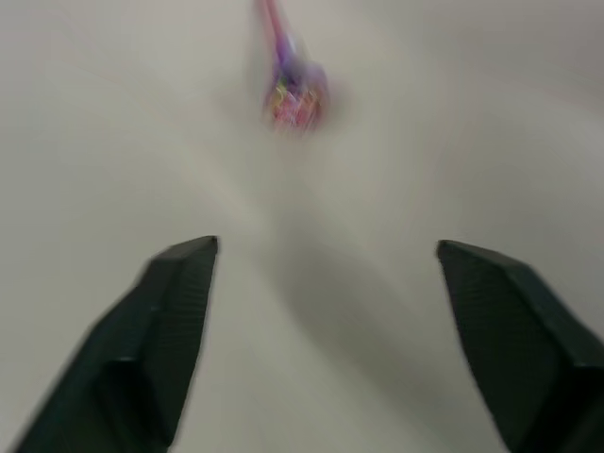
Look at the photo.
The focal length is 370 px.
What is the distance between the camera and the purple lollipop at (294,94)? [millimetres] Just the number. 177
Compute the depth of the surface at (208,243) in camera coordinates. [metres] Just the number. 0.094
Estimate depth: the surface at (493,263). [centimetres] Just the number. 7.6
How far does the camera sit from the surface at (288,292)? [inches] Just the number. 5.3
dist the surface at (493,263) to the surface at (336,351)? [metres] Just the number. 0.064
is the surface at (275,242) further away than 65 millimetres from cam yes
